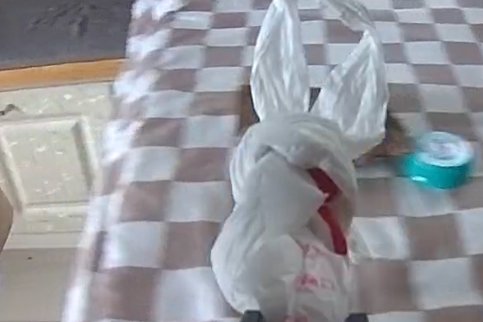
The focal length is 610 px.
width check, the teal round lid at pixel 437,158 vs 7 centimetres: is it wider
Answer yes or no.
No

Depth to the knotted white plastic bag at pixel 305,198, please. (Unit: cm)
14.5 centimetres

Camera-to-teal round lid at pixel 437,158 range, in cm?
41.3 centimetres

